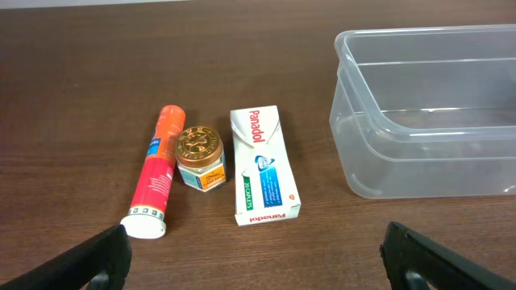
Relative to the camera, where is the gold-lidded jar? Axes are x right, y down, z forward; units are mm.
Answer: (-51, 2, 221)
